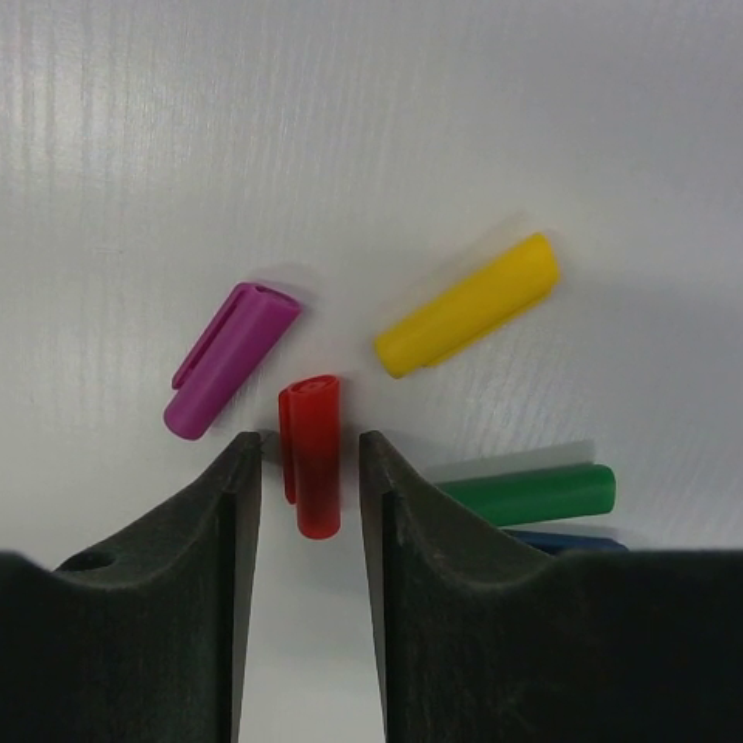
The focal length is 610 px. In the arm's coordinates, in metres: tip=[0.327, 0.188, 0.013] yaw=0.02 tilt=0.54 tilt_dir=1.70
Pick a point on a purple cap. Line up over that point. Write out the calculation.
Purple cap: pixel (253, 318)
Going straight down, the gripper lands at: (308, 444)
Gap right in the picture ≈ -0.011 m
Gap up in the picture ≈ 0.033 m
Picture right, in the arm's axes = (cos(yaw), sin(yaw)) = (cos(0.02), sin(0.02)) = (1.000, 0.020)
Picture up, in the arm's axes = (-sin(yaw), cos(yaw)) = (-0.020, 1.000)
Move = gap right × picture right + gap up × picture up = -0.011 × (1.000, 0.020) + 0.033 × (-0.020, 1.000) = (-0.012, 0.033) m
Goal = tip + move = (0.327, 0.188) + (-0.012, 0.033) = (0.315, 0.221) m
Length of the move = √((-0.012)² + 0.033²) = 0.035 m
Already lined up (within 0.02 m)? 0.035 ≥ 0.02, so no
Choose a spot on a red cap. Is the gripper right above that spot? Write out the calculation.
Red cap: pixel (311, 401)
Going straight down, the gripper lands at: (308, 444)
Gap right in the picture ≈ 0.001 m
Gap up in the picture ≈ 0.014 m
Picture right, in the arm's axes = (cos(yaw), sin(yaw)) = (cos(0.02), sin(0.02)) = (1.000, 0.020)
Picture up, in the arm's axes = (-sin(yaw), cos(yaw)) = (-0.020, 1.000)
Move = gap right × picture right + gap up × picture up = 0.001 × (1.000, 0.020) + 0.014 × (-0.020, 1.000) = (0.001, 0.014) m
Goal = tip + move = (0.327, 0.188) + (0.001, 0.014) = (0.328, 0.202) m
Length of the move = √(0.001² + 0.014²) = 0.014 m
Lined up (within 0.02 m)? 0.014 < 0.02, so yes
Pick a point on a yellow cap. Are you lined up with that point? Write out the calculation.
Yellow cap: pixel (517, 279)
Going straight down, the gripper lands at: (308, 444)
Gap right in the picture ≈ 0.044 m
Gap up in the picture ≈ 0.042 m
Picture right, in the arm's axes = (cos(yaw), sin(yaw)) = (cos(0.02), sin(0.02)) = (1.000, 0.020)
Picture up, in the arm's axes = (-sin(yaw), cos(yaw)) = (-0.020, 1.000)
Move = gap right × picture right + gap up × picture up = 0.044 × (1.000, 0.020) + 0.042 × (-0.020, 1.000) = (0.043, 0.043) m
Goal = tip + move = (0.327, 0.188) + (0.043, 0.043) = (0.370, 0.231) m
Length of the move = √(0.043² + 0.043²) = 0.061 m
Lined up (within 0.02 m)? 0.061 ≥ 0.02, so no
